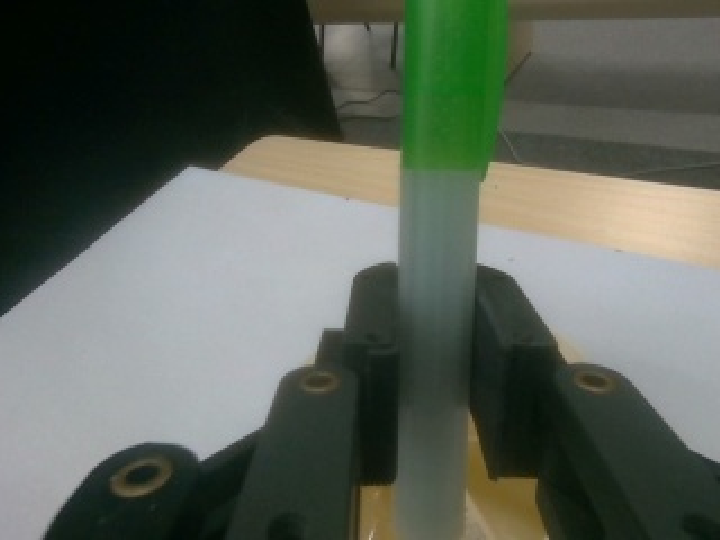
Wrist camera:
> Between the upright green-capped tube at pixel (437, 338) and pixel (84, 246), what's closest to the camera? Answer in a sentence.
Of the two, the upright green-capped tube at pixel (437, 338) and pixel (84, 246), the one nearest the camera is the upright green-capped tube at pixel (437, 338).
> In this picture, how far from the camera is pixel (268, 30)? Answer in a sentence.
The estimated depth of pixel (268, 30) from the camera is 0.775 m.
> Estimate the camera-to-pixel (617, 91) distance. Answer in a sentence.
Along the camera's viewing axis, pixel (617, 91) is 1.662 m out.
